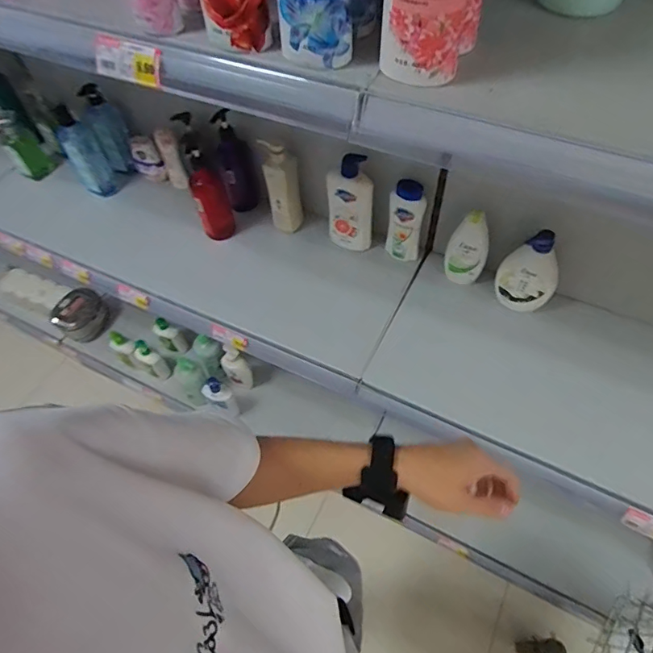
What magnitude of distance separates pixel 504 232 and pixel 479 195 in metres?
0.090

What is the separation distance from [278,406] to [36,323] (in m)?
1.052

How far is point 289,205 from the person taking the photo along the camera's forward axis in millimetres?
1128

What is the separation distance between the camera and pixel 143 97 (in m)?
1.108

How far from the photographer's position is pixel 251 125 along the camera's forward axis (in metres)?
1.052

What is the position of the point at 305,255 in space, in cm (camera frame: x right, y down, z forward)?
(-5.5, -18.3, 122.0)

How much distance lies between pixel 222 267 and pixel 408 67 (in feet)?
3.067

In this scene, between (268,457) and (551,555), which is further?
(551,555)

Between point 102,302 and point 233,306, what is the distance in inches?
30.73

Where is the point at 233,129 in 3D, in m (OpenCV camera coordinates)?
(-0.211, -0.447, 1.069)

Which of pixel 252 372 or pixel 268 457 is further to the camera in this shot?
pixel 252 372

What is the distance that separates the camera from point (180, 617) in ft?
0.775

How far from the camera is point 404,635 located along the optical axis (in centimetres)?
144.1

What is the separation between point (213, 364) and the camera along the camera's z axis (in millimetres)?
1567

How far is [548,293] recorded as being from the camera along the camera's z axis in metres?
0.939

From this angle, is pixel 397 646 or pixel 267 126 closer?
pixel 267 126

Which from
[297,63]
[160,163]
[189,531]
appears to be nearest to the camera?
[189,531]

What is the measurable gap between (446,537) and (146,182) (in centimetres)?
135.9

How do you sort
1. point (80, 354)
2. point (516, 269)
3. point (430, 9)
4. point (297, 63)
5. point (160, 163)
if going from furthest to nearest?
point (80, 354)
point (160, 163)
point (516, 269)
point (297, 63)
point (430, 9)

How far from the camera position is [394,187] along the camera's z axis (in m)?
0.970

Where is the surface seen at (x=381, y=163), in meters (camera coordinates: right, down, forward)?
(0.111, -0.327, 0.945)

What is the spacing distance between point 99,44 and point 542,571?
5.009ft

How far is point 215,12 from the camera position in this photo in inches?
18.04
